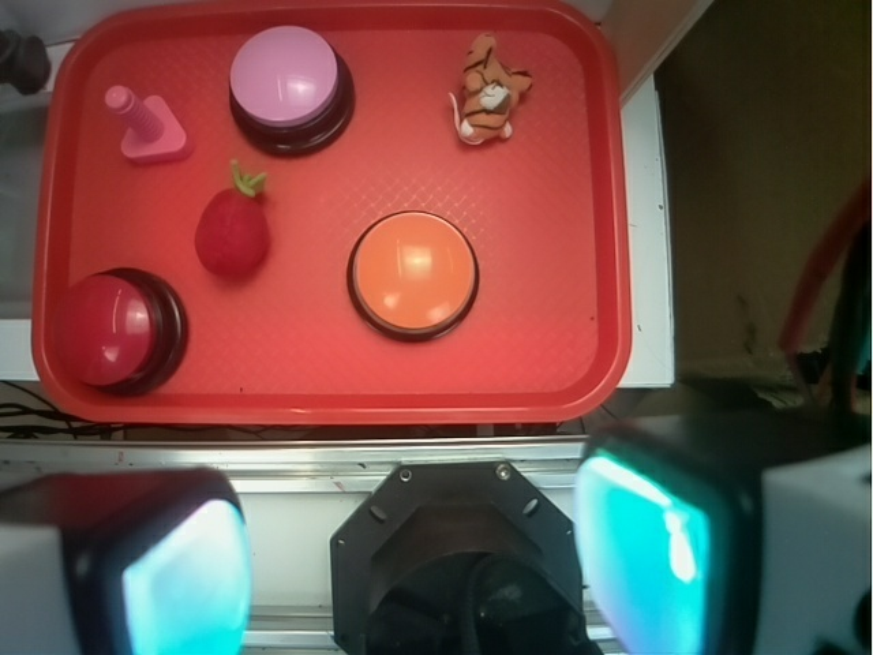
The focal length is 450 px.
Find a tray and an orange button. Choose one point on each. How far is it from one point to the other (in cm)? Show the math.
Tray: pixel (574, 205), depth ≈ 31.9 cm
Orange button: pixel (412, 273), depth ≈ 27.5 cm
Gap in the image plane ≈ 12.8 cm
Depth gap = 31.9 - 27.5 = 4.4 cm
Straight-line distance = √(gap in the image plane² + depth gap²) = √(12.8² + 4.4²) = 13.5 cm
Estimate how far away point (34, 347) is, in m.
0.29
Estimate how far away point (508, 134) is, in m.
0.31
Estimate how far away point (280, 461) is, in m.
0.29
